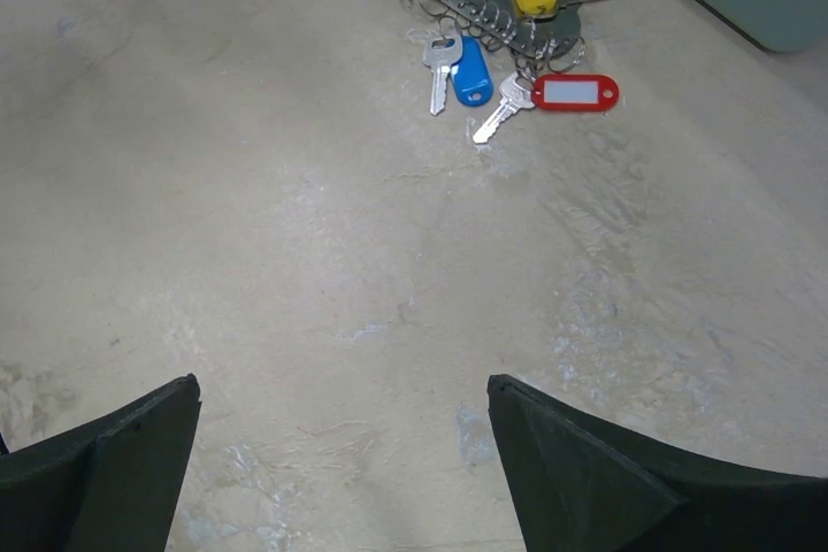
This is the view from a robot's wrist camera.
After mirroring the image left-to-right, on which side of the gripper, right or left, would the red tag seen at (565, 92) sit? left
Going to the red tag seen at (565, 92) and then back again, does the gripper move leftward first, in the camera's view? no
